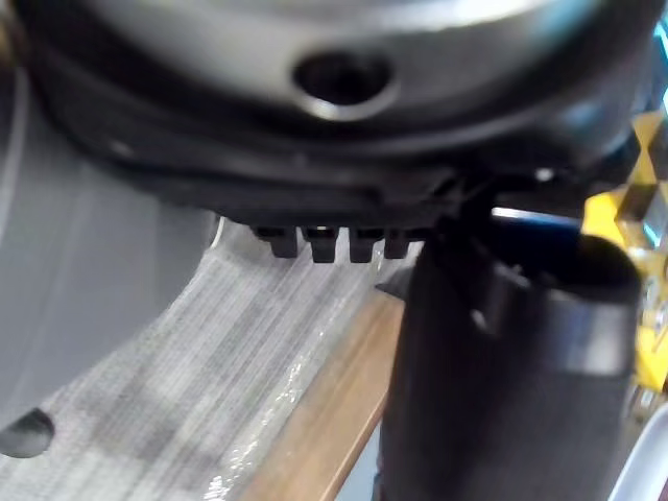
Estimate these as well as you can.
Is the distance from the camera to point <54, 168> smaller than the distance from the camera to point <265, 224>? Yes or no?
Yes
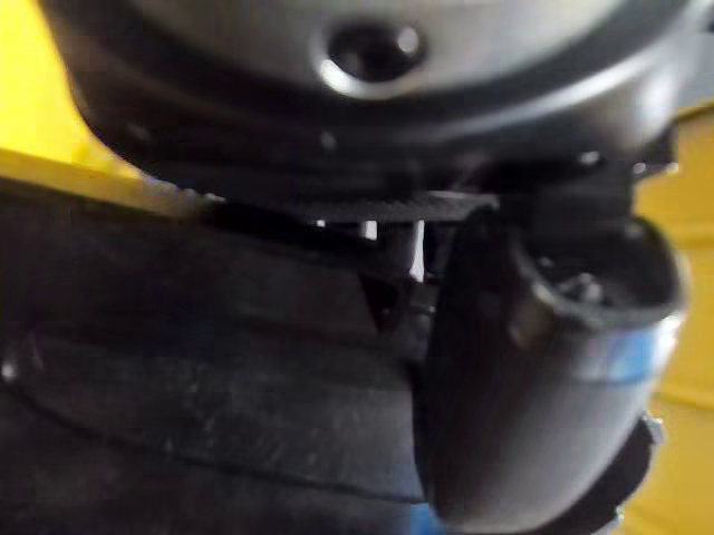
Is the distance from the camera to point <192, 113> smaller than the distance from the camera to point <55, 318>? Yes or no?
Yes
